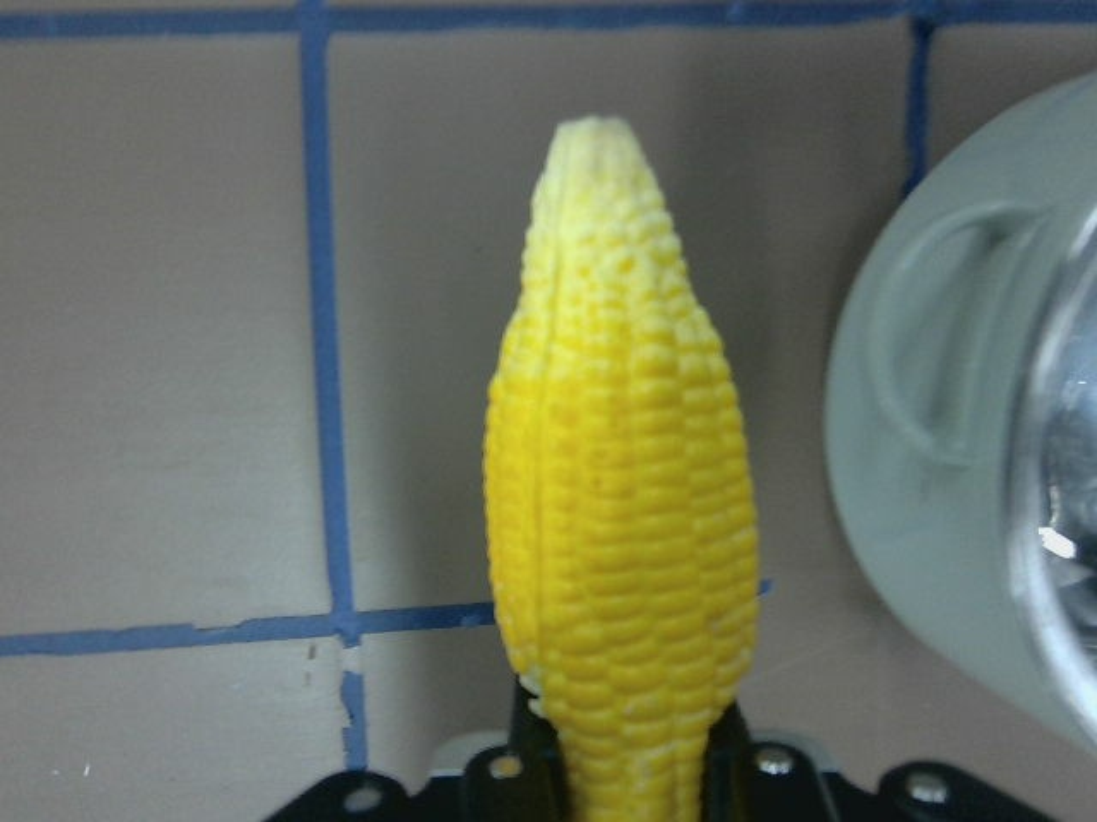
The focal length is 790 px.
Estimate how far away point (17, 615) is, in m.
0.35
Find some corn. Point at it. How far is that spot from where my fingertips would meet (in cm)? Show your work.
Where the fingertips would meet: pixel (614, 698), depth ≈ 16.0 cm
Corn: pixel (619, 495), depth ≈ 12.0 cm
Forward = object depth - fingertip depth = 12.0 - 16.0 = -4.0 cm
Right of the fingertips ≈ -0.2 cm
Down from the fingertips ≈ -4.5 cm
Straight-line distance = √(forward² + right² + down²) = √((-4.0)² + (-0.2)² + (-4.5)²) = 6.0 cm
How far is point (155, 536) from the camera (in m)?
0.35
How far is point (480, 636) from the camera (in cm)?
36.4
